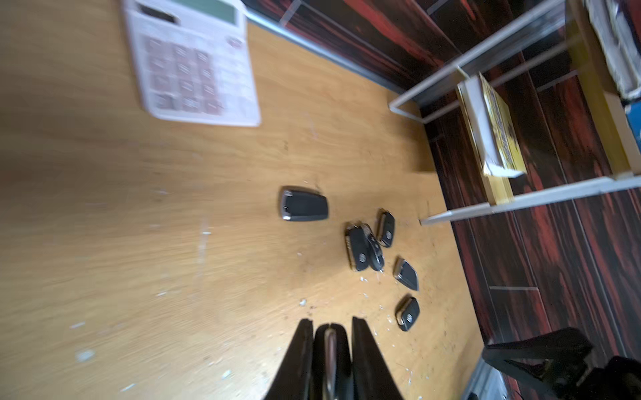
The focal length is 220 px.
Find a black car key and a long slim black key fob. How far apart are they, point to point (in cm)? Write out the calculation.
Black car key: at (386, 218), depth ≈ 43.3 cm
Long slim black key fob: at (357, 243), depth ≈ 36.2 cm
Gap across the image ≈ 7.2 cm
Depth gap = 43.3 − 36.2 = 7.1 cm
Straight-line distance = √(gap across the image² + depth gap²) = √(7.2² + 7.1²) = 10.1 cm
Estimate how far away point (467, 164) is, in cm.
66.0
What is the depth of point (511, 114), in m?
0.590
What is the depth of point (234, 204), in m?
0.263
